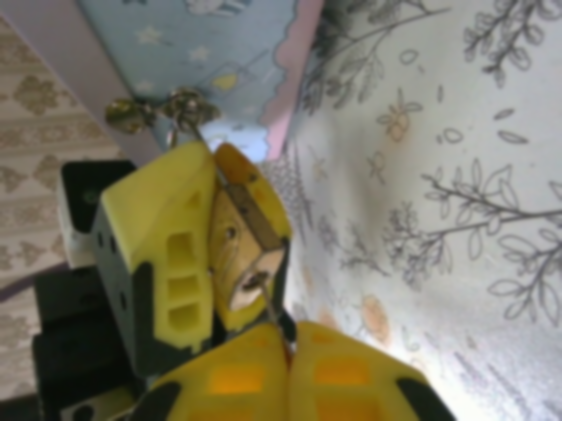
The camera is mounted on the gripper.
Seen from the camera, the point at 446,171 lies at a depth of eight centimetres.
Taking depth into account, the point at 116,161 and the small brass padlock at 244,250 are thirteen centimetres apart.
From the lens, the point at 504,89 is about six centimetres away.
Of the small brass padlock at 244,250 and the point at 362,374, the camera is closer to the point at 362,374.
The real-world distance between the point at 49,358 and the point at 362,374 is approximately eleven centimetres.
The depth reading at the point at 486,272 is seven centimetres.
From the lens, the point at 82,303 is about thirteen centimetres away.
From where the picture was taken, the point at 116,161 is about eighteen centimetres away.
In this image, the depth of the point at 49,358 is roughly twelve centimetres.
